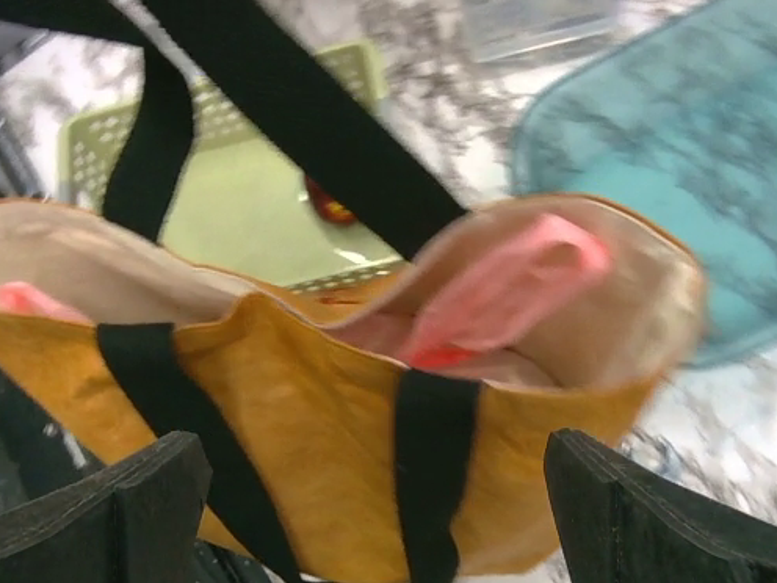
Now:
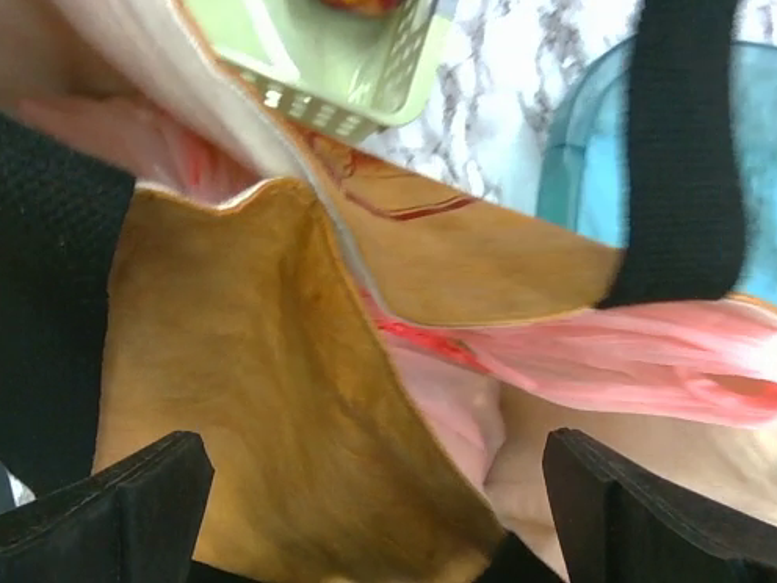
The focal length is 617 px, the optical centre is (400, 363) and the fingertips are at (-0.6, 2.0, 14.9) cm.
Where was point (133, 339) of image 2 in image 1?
[247, 421]
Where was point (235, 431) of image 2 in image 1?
[337, 461]
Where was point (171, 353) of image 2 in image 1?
[270, 421]
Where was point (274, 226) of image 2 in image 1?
[265, 321]
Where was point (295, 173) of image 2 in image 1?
[251, 290]
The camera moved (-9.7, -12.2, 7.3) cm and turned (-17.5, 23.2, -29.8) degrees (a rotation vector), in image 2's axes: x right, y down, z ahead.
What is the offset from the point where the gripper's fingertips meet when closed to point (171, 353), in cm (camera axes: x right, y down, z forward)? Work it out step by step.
Same point in image 1: (270, 421)
Lens distortion: small
With the camera's turn undone = (270, 421) rotated by (17.5, -23.2, 29.8) degrees = (5, 62)
Shift in y = 62 - 353 = -291 px
Pixels from centre = 62 - 363 = -301 px
Depth = (focal length · move down - pixels from centre · move ahead) / shift = (617 · (-12.2) - (-301) · 7.3) / (-291) = (-7527.4 - (-2197.3)) / (-291) = -5330.1 / (-291) = 18.3 cm
Right of the camera = (x - centre x) · depth / focal length = (171 - 400) · 18.3 / 617 = -6.8 cm
Down from the camera = (y - centre y) · depth / focal length = (353 - 363) · 18.3 / 617 = -0.3 cm
Offset = (right, down, depth) - fingertips = (-6.8, -0.3, 18.3) - (-0.6, 2.0, 14.9) = (-6.2, -2.3, 3.4) cm
Is that point where the fingertips would close? no
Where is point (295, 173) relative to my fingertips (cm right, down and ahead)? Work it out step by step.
Same point in image 1: (251, 290)
Lens distortion: small
With the camera's turn undone = (251, 290) rotated by (17.5, -23.2, 29.8) degrees = (52, -114)
Shift in y = -114 - 173 = -287 px
Pixels from centre = -114 - 363 = -477 px
Depth = (focal length · move down - pixels from centre · move ahead) / shift = (617 · (-12.2) - (-477) · 7.3) / (-287) = (-7527.4 - (-3482.1)) / (-287) = -4045.3 / (-287) = 14.1 cm
Right of the camera = (x - centre x) · depth / focal length = (295 - 400) · 14.1 / 617 = -2.4 cm
Down from the camera = (y - centre y) · depth / focal length = (173 - 363) · 14.1 / 617 = -4.3 cm
Offset = (right, down, depth) - fingertips = (-2.4, -4.3, 14.1) - (-0.6, 2.0, 14.9) = (-1.8, -6.3, -0.8) cm
Is that point where the fingertips would close? no
